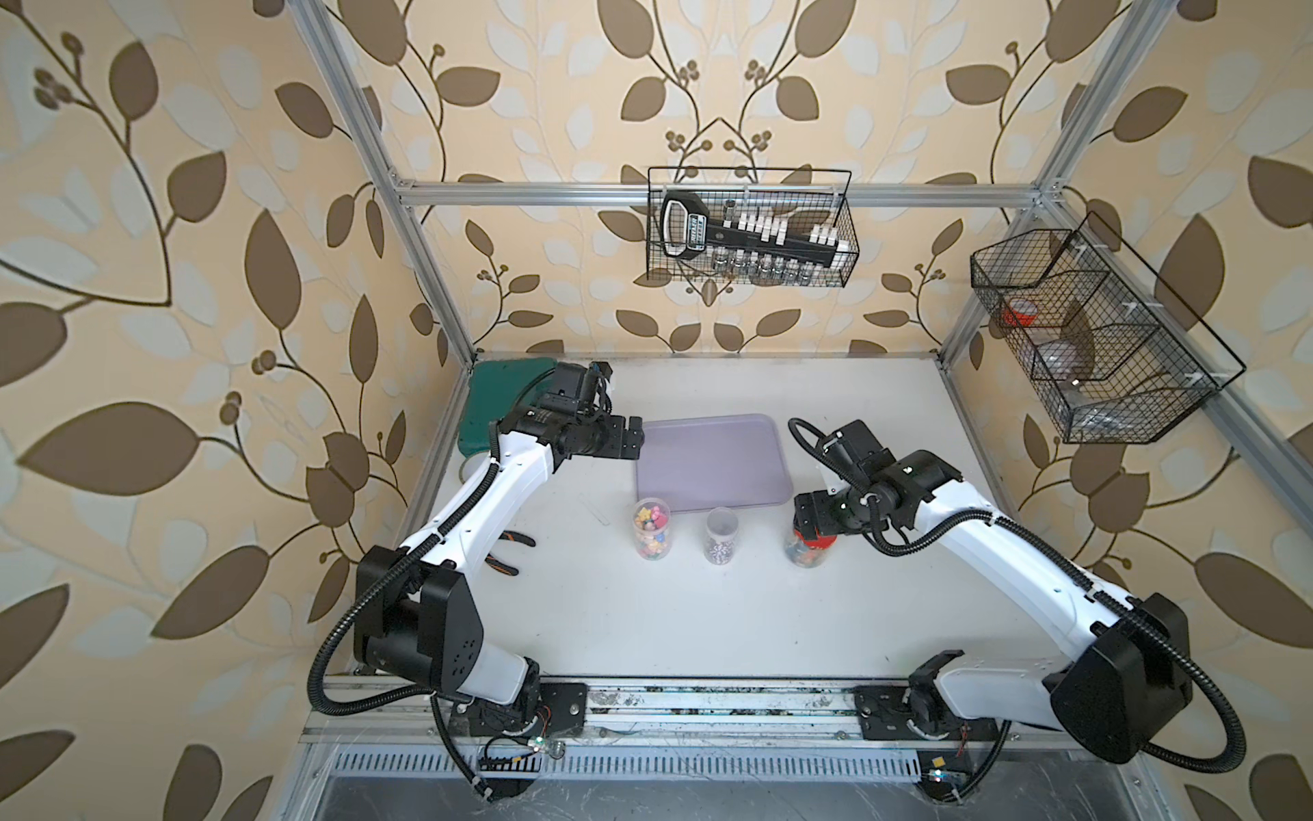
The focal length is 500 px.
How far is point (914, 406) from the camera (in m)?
1.155
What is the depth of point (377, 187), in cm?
91.3
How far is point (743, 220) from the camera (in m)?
0.843
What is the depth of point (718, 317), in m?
1.183
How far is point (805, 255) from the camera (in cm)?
85.0
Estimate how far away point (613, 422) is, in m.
0.762
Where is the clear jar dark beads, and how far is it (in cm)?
(721, 527), 86.5 cm
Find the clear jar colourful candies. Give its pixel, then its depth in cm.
(652, 516), 86.7 cm
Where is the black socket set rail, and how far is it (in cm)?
(745, 245), 86.8 cm
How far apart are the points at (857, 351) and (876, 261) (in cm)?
25.9
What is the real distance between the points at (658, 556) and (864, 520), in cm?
38.6
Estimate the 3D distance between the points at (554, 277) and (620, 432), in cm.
49.8
